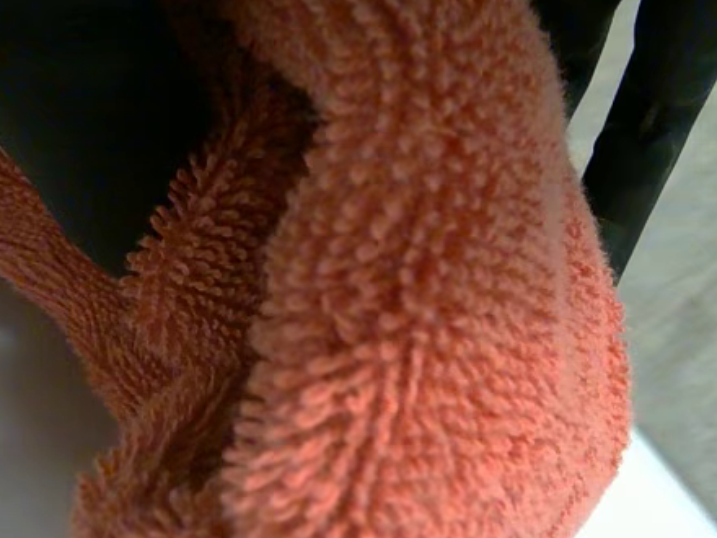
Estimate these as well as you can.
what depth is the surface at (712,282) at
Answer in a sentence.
From the lens, the surface at (712,282) is about 58.4 centimeters away.

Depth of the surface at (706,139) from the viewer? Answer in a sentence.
From the lens, the surface at (706,139) is about 60.9 centimeters away.

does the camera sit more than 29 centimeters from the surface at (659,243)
yes

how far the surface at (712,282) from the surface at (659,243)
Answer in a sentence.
The direct distance between the surface at (712,282) and the surface at (659,243) works out to 6.1 centimeters.

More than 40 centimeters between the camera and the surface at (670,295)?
yes

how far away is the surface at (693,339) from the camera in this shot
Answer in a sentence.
By my estimate, the surface at (693,339) is 58.4 centimeters from the camera.

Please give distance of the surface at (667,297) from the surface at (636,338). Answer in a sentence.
The surface at (667,297) and the surface at (636,338) are 4.8 centimeters apart.

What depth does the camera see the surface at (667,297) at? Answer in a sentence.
The surface at (667,297) is at a depth of 60.3 centimeters.

